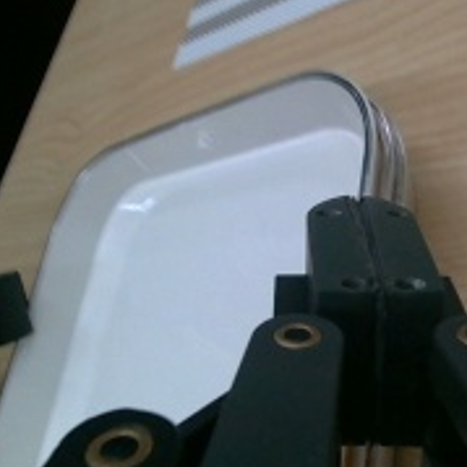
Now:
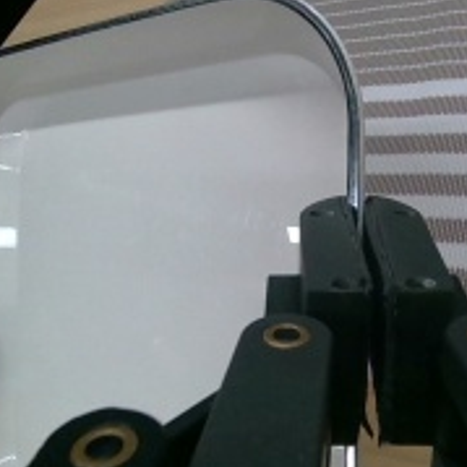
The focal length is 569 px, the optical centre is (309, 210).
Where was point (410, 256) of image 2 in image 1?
on the gripper
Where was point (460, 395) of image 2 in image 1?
on the gripper
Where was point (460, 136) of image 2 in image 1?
out of view
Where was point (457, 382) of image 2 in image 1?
on the gripper
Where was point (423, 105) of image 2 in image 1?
out of view
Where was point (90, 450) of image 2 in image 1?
on the gripper
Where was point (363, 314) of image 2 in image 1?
on the gripper
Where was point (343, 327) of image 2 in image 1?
on the gripper
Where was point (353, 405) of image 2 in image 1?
on the gripper
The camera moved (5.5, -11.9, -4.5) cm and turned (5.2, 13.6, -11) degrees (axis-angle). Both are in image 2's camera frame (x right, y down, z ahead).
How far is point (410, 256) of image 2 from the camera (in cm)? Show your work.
Match in image 1: it moves with the camera, so can't triangulate
Depth ~ 8.3 cm
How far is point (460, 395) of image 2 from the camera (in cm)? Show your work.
Match in image 1: it moves with the camera, so can't triangulate
Depth ~ 6.5 cm
